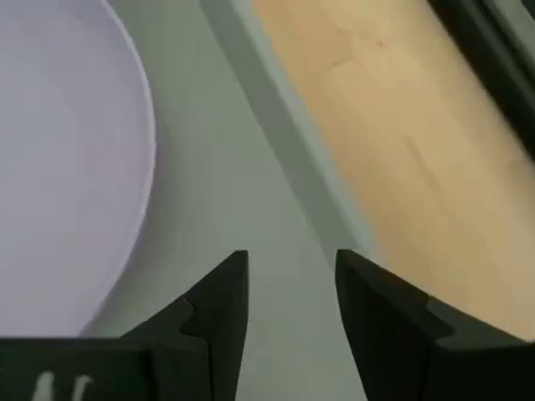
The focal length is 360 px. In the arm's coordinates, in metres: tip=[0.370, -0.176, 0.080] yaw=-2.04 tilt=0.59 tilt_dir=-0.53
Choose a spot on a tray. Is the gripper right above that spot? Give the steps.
Tray: at (250, 195)
Going straight down, the gripper lands at: (268, 274)
Offset right in the picture ≈ -0.011 m
Offset up in the picture ≈ 0.044 m
Picture right, in the arm's axes = (cos(yaw), sin(yaw)) = (cos(-2.04), sin(-2.04)) = (-0.452, -0.892)
Picture up, in the arm's axes = (-sin(yaw), cos(yaw)) = (0.892, -0.452)
Move = offset right · picture right + offset up · picture up = -0.011 · (-0.452, -0.892) + 0.044 · (0.892, -0.452) = (0.044, -0.010) m
Target = tip + move = (0.370, -0.176) + (0.044, -0.010) = (0.414, -0.186) m
Distance to move = √(0.044² + (-0.010)²) = 0.045 m
Lined up (within 0.02 m)? 0.045 ≥ 0.02, so no
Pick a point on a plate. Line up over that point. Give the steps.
Plate: at (27, 121)
Going straight down, the gripper lands at: (268, 274)
Offset right in the picture ≈ -0.135 m
Offset up in the picture ≈ 0.082 m
Picture right, in the arm's axes = (cos(yaw), sin(yaw)) = (cos(-2.04), sin(-2.04)) = (-0.452, -0.892)
Picture up, in the arm's axes = (-sin(yaw), cos(yaw)) = (0.892, -0.452)
Move = offset right · picture right + offset up · picture up = -0.135 · (-0.452, -0.892) + 0.082 · (0.892, -0.452) = (0.134, 0.083) m
Target = tip + move = (0.370, -0.176) + (0.134, 0.083) = (0.504, -0.093) m
Distance to move = √(0.134² + 0.083²) = 0.158 m
Lined up already (within 0.02 m)? 0.158 ≥ 0.02, so no
